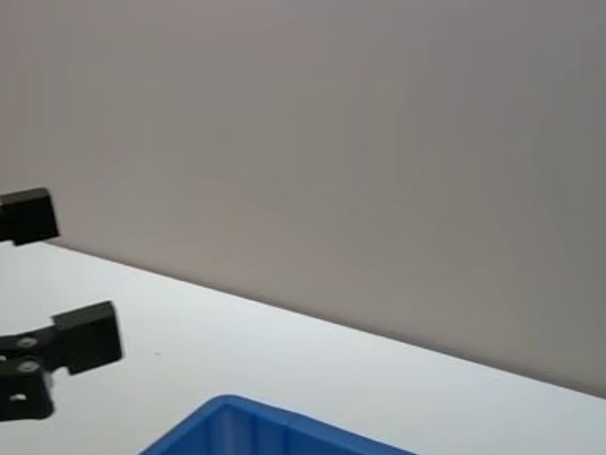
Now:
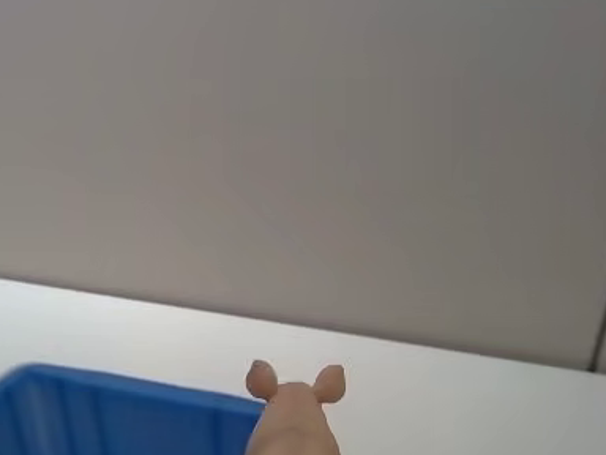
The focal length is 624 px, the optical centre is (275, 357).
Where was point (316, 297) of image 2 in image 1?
[510, 341]
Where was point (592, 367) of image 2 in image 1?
out of view
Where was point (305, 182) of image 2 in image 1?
[516, 221]
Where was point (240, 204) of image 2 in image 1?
[441, 238]
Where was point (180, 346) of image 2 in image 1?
[362, 377]
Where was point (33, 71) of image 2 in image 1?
[248, 94]
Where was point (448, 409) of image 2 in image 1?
out of view
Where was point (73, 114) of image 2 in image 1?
[281, 136]
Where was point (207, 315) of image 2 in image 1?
[390, 345]
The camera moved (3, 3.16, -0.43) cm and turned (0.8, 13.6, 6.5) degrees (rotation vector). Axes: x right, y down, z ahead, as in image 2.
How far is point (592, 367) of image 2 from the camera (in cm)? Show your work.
Same point in image 1: out of view, so can't triangulate
Depth ≈ 49.7 cm
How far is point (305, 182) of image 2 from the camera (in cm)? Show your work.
Same point in image 1: (516, 221)
Lens distortion: small
With the camera's turn undone = (516, 221) rotated by (-0.8, -13.6, -6.5) degrees = (342, 221)
Disparity in y = 221 - 182 = 39 px
Pixels from centre = 221 - 357 = -136 px
Depth = (focal length * move down - pixels from centre * move ahead) / disparity = (624 * 3.16 - (-136) * (-0.43)) / 39 = (1971.84 - 58.48) / 39 = 1913.36 / 39 = 49.1 cm
